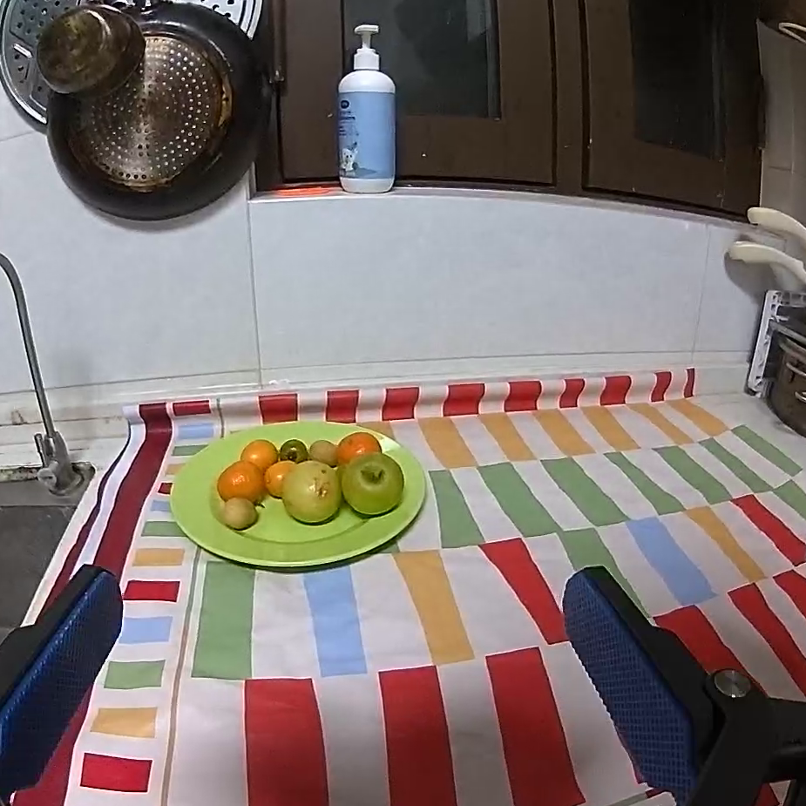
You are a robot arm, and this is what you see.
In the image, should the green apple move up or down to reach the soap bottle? Up.
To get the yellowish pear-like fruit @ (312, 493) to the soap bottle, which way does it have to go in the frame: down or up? Up.
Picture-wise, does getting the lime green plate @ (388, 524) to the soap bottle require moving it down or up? Up.
